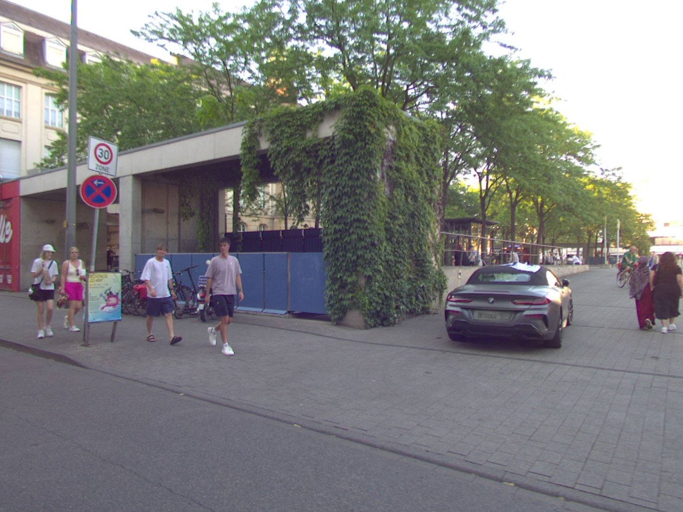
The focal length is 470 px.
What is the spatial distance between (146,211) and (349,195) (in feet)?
31.3

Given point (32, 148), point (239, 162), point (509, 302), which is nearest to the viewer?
point (509, 302)

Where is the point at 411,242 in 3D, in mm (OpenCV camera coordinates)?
(1738, -312, 11727)

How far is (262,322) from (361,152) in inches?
173

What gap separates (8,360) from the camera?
7.44 metres

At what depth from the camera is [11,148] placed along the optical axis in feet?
127

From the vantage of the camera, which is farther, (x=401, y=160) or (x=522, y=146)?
(x=522, y=146)

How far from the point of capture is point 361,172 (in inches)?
394

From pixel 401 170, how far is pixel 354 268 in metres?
2.78

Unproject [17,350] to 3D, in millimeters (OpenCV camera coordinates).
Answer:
(-5799, 1654, 8383)

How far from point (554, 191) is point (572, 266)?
7.06m

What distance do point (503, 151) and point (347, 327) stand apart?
9.39 m

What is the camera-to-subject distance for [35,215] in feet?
70.4

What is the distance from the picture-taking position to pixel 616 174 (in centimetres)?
4103

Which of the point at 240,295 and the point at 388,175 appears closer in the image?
the point at 240,295

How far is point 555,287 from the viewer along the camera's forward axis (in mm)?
8539

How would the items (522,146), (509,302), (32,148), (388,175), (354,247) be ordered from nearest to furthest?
1. (509,302)
2. (354,247)
3. (388,175)
4. (522,146)
5. (32,148)

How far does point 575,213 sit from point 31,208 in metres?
34.1

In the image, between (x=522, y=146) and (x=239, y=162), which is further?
(x=522, y=146)

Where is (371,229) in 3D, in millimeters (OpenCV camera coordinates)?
(635, -544, 10098)

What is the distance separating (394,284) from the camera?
10899 mm

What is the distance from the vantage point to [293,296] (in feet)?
37.8

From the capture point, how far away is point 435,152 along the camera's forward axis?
507 inches
